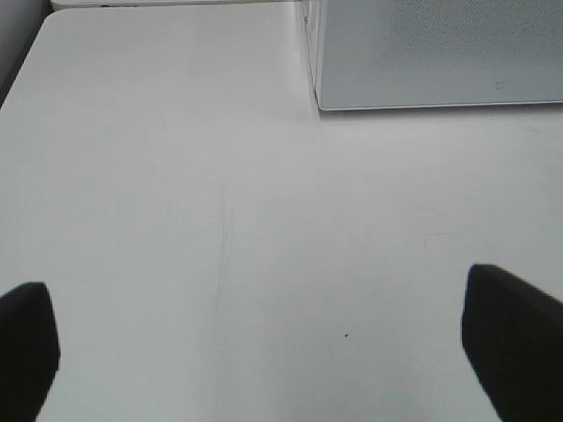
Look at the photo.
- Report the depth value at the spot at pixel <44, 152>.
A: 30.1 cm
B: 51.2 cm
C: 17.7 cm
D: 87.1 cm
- B
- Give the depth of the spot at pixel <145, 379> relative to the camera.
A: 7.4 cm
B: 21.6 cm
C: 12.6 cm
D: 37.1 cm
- D
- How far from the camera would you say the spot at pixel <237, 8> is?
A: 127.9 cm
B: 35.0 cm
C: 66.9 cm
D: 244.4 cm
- C
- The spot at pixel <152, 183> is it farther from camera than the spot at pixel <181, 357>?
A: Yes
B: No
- A
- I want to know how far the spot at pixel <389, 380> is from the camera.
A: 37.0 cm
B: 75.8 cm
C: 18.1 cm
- A
